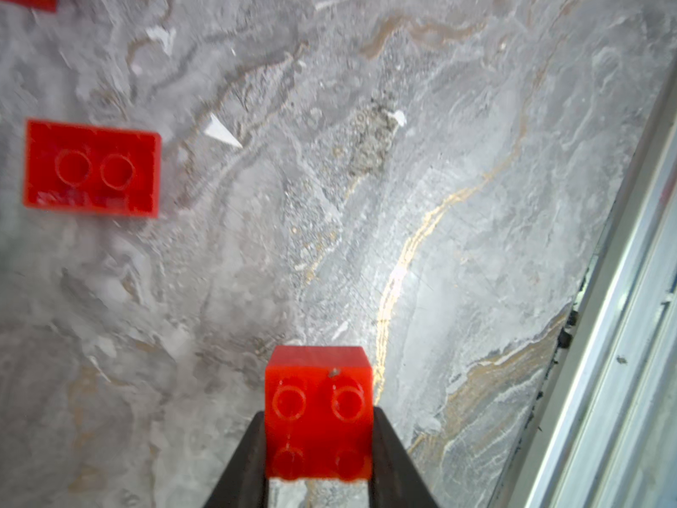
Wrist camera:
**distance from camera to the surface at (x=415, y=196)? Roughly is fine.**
Approximately 16 cm.

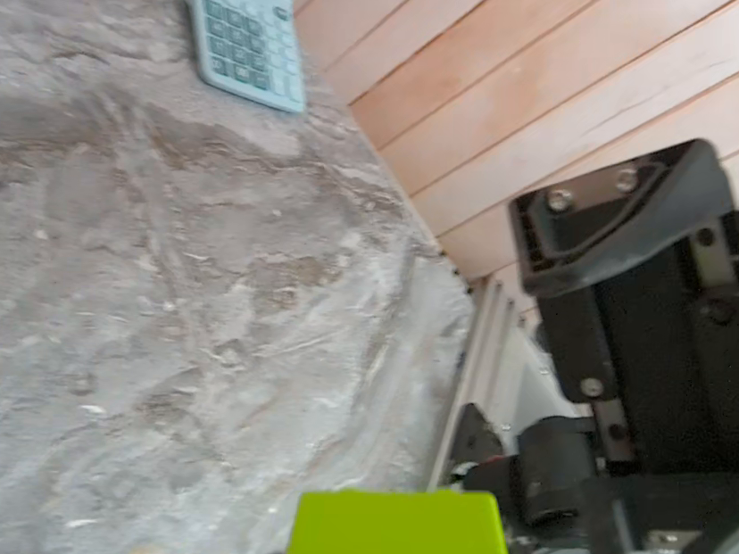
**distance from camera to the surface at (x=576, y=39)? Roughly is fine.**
Approximately 61 cm.

